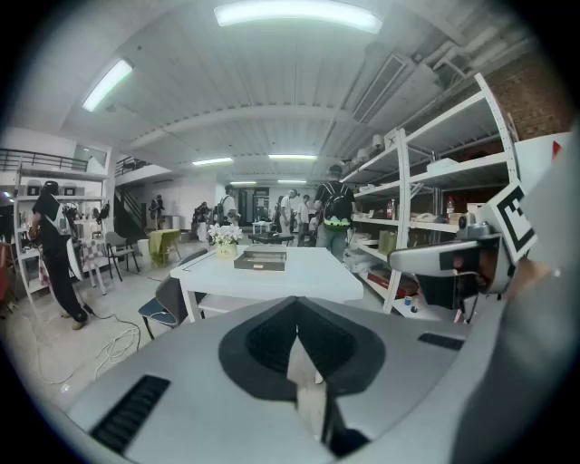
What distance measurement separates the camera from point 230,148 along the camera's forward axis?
3.230 metres

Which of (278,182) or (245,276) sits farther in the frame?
(278,182)

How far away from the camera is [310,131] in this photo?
8.552ft

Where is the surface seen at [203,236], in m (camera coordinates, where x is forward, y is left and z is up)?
(4.696, 3.351, -0.197)

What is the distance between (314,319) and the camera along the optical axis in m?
0.084

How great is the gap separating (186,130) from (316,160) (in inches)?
145.27

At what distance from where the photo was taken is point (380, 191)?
1668mm

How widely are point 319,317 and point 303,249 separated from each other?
36.03 inches

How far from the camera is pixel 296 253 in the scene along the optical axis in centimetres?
89.6

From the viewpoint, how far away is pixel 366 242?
6.562ft

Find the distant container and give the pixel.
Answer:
[260,260]

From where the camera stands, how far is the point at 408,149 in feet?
3.548

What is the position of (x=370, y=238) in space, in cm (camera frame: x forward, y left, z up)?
(221.5, -138.5, -12.3)

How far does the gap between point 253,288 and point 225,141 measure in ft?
12.409

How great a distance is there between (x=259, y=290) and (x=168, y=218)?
6.423 m

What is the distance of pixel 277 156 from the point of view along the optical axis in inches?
126.68

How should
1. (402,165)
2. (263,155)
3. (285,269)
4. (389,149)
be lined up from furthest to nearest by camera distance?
(263,155), (389,149), (402,165), (285,269)
